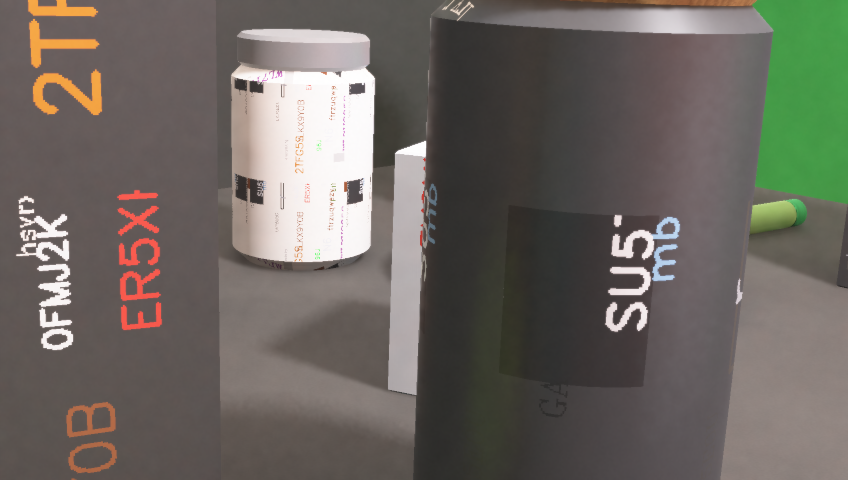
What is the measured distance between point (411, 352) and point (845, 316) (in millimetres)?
217

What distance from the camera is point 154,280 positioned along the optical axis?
0.23m

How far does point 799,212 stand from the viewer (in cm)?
61.9

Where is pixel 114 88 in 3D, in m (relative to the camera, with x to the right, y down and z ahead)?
(-0.063, -0.031, 0.217)

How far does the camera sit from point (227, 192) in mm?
661

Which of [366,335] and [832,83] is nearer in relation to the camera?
[366,335]

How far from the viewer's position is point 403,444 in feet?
1.06

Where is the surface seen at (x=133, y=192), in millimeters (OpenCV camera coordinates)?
(-61, -10, 224)

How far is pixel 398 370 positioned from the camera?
1.183 feet

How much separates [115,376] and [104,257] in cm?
2.7

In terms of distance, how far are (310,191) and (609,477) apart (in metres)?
0.29

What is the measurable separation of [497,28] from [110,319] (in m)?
0.10

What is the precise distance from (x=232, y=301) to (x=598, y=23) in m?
0.29

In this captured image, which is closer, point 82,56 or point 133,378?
point 82,56

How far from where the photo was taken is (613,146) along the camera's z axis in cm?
20.2

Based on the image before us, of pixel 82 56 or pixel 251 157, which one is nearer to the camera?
pixel 82 56

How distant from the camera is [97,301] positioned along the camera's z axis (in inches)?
8.90

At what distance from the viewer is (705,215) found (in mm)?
211

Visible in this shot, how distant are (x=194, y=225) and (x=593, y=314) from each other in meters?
0.09

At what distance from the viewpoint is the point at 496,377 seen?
0.22 m

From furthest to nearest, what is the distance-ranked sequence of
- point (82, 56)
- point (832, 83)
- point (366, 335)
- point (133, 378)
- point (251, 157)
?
point (832, 83) → point (251, 157) → point (366, 335) → point (133, 378) → point (82, 56)

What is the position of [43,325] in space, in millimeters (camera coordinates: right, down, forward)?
(-80, 18, 223)

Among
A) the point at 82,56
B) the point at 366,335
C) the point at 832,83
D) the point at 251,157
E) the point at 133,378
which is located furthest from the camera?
the point at 832,83
